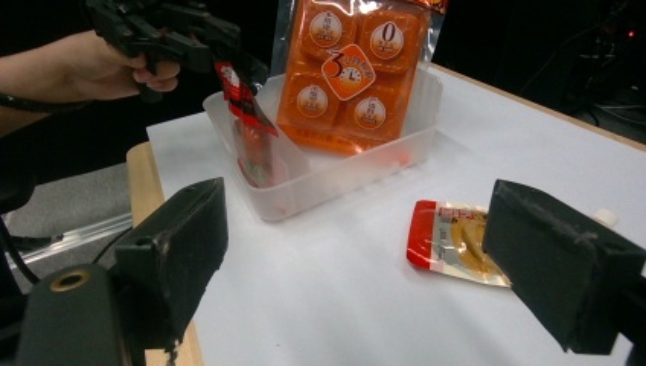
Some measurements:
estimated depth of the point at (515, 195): 81 mm
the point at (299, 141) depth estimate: 407 mm
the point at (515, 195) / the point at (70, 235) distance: 1577 mm
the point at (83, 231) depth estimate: 1283 mm
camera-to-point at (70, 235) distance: 1268 mm
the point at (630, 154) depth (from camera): 371 mm
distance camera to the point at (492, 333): 230 mm
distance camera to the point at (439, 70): 606 mm
